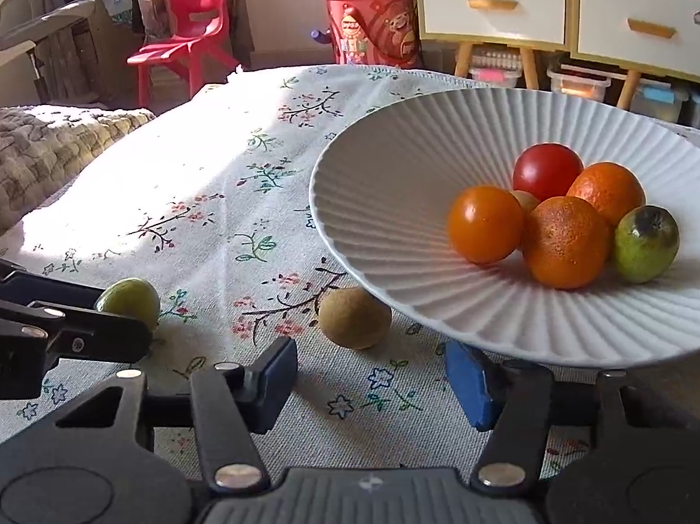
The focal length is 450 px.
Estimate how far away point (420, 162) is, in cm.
22.9
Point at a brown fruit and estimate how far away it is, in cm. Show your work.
Position in the image: (354, 317)
Edge pixels: (323, 297), (382, 340)
Size in pixels = sqrt((382 - 323)^2 + (340 - 297)^2) = 73 px
Real size: about 2.7 cm
Depth = focal length * real size / size in pixels = 450 * 2.7 / 73 = 16.6 cm
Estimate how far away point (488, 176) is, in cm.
23.4
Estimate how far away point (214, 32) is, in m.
1.244
